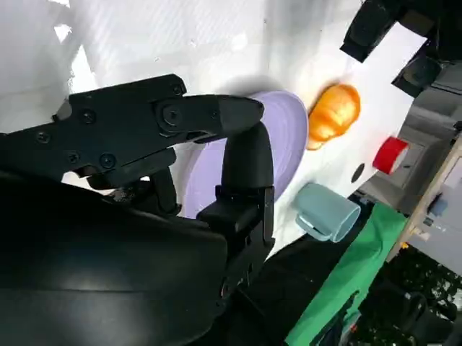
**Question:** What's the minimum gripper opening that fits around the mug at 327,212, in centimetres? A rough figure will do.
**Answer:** 11 centimetres

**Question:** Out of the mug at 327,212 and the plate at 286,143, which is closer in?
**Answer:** the plate

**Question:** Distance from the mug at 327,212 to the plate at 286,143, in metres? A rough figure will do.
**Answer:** 0.17 metres

